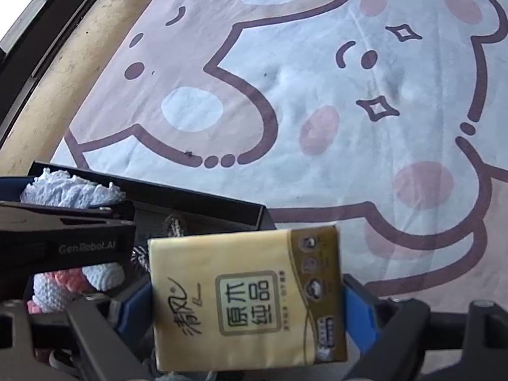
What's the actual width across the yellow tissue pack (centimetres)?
6.4 cm
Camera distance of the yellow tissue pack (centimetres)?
12.2 cm
